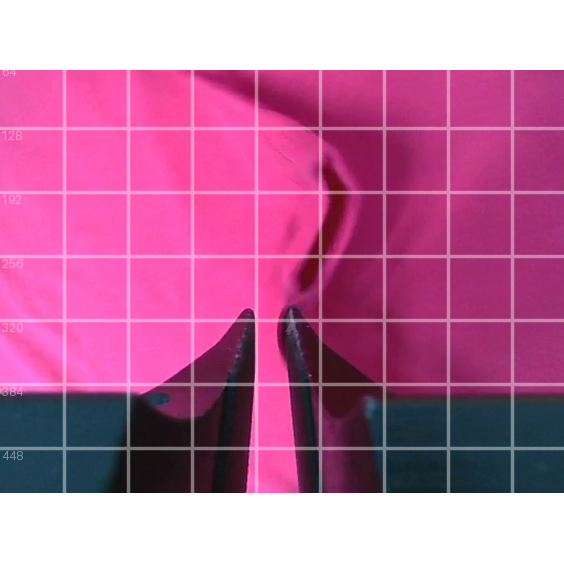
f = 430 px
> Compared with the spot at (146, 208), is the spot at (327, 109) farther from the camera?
no
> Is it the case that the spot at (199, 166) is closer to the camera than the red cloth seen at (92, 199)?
yes
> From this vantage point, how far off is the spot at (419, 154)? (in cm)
13.3cm from the camera.
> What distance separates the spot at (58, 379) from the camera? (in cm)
Roughly 25.1cm from the viewpoint.
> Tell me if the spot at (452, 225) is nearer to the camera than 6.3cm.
no
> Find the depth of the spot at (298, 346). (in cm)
Around 10.8cm.
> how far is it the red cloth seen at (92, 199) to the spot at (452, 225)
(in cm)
Estimated: 15.4cm.
